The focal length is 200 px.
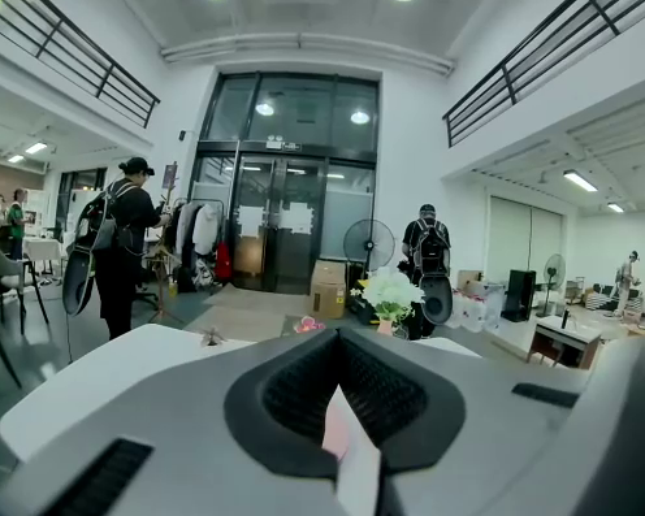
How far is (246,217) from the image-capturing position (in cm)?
368.8

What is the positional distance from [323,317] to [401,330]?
44.41 inches

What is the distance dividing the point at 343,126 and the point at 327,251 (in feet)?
8.635

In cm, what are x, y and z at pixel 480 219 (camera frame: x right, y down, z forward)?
(333.4, -74.7, 340.0)

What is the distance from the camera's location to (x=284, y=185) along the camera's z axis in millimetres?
3612

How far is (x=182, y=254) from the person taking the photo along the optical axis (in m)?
3.503

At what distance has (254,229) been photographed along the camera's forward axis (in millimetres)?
3713

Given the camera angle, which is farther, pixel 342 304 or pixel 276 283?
pixel 276 283

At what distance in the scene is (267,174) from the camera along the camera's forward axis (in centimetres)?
358.8

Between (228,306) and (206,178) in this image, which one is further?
(206,178)

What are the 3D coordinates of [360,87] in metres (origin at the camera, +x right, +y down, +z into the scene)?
(0.819, -3.817, 3.433)

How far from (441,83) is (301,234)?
186.61 inches

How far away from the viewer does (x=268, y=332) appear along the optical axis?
93.34 inches

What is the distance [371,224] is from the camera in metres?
3.492

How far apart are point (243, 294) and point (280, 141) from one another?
9.837 feet

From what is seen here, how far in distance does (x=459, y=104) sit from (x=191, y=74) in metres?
5.895

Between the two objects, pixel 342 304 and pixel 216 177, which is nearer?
pixel 342 304

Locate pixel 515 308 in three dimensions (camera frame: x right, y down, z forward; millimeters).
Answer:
(4112, 1246, 3174)

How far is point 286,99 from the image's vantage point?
3484mm

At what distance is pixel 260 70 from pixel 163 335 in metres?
5.360

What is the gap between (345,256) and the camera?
378.4 centimetres
